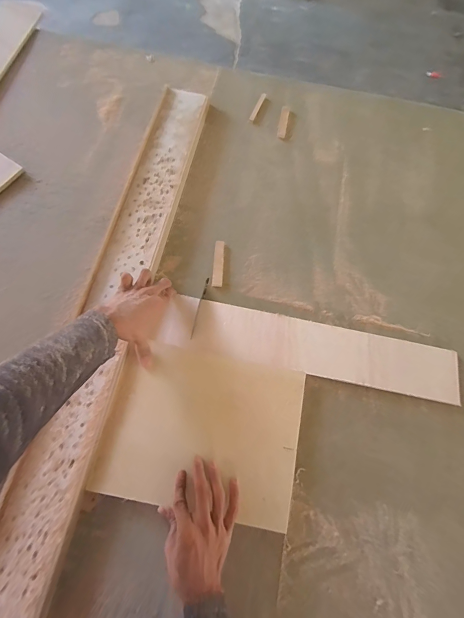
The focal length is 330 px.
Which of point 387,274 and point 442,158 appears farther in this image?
point 442,158

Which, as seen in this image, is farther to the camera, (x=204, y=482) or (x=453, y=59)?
(x=453, y=59)

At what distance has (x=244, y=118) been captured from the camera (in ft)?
2.649

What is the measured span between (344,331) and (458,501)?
325 millimetres

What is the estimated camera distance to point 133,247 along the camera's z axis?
66.2cm

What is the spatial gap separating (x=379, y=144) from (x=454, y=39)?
1.987 m

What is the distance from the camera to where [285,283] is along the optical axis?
670 millimetres

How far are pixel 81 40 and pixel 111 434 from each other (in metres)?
0.954

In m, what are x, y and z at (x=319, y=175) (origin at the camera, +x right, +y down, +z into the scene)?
(0.198, -0.301, 0.757)

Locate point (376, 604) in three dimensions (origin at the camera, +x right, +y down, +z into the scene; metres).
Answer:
(0.212, 0.432, 0.489)

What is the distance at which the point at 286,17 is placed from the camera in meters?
1.932

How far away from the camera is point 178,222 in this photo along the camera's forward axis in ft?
2.305

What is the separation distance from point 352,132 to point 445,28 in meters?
2.066

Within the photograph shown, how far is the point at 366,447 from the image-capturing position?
22.23 inches

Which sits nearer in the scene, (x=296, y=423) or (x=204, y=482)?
(x=204, y=482)

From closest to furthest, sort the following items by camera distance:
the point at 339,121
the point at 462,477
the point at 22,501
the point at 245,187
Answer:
the point at 22,501 < the point at 462,477 < the point at 245,187 < the point at 339,121

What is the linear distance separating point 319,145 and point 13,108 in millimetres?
716

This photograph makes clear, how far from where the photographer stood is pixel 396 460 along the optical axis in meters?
0.557

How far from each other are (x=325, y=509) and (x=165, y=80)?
3.250 ft

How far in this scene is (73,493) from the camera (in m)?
0.505

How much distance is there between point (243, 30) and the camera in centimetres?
190.9

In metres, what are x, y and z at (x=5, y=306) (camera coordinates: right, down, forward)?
(-0.421, -0.004, 0.622)

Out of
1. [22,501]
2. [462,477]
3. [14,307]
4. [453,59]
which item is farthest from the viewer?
[453,59]
